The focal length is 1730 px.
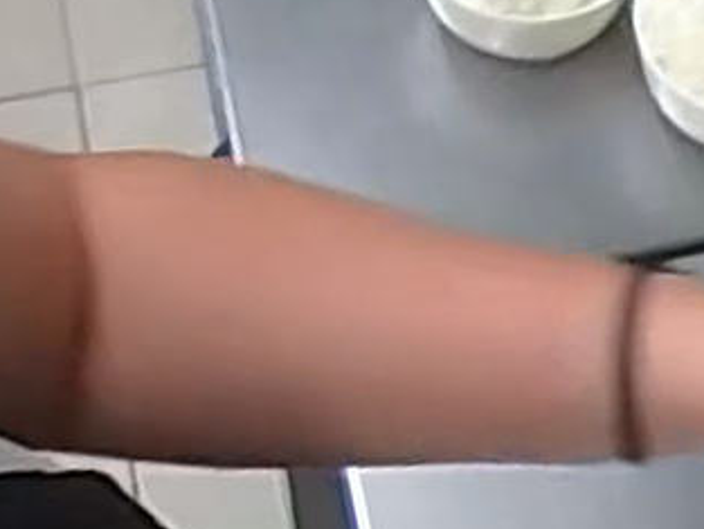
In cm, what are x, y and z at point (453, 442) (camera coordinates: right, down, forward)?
(2.7, 4.7, 46.1)

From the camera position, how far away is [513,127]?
0.787m

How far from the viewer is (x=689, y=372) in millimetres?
425

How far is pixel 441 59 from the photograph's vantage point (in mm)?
789

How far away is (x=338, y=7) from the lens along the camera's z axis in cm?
80.3

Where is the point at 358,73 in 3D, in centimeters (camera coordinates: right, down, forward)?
(0.3, -8.9, 80.4)

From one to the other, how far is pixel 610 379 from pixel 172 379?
0.114 meters

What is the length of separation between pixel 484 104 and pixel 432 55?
0.107ft

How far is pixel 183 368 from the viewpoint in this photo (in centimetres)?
46.0

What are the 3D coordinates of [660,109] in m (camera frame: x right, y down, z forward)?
(0.136, -0.068, 0.753)

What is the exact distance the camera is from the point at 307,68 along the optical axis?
811 mm

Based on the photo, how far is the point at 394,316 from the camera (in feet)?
1.461

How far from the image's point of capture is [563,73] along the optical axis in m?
0.774

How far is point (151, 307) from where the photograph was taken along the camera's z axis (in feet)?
1.488
